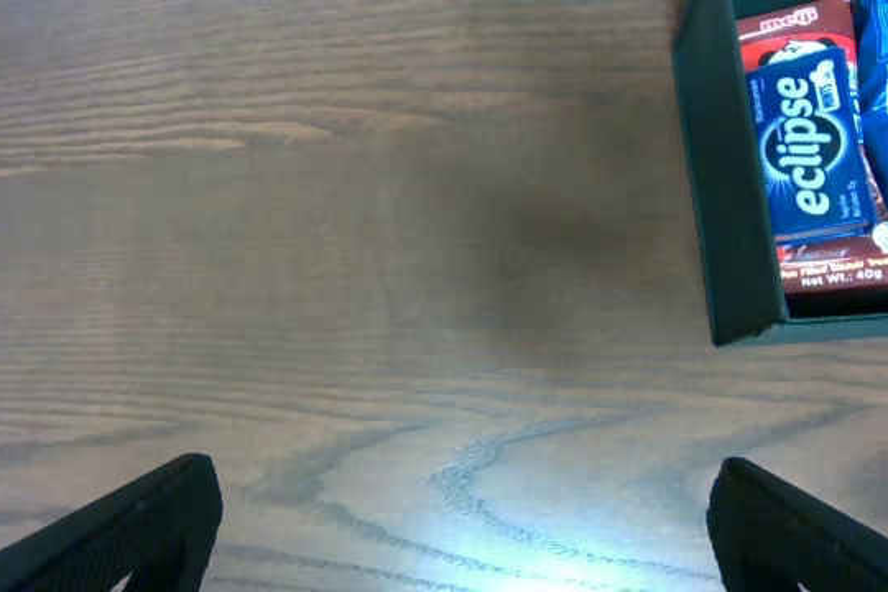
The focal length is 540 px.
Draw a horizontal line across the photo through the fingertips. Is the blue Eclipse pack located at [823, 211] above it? yes
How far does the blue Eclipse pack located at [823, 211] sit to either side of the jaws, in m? 0.145 m right
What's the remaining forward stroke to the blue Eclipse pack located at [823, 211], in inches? 5.3 in
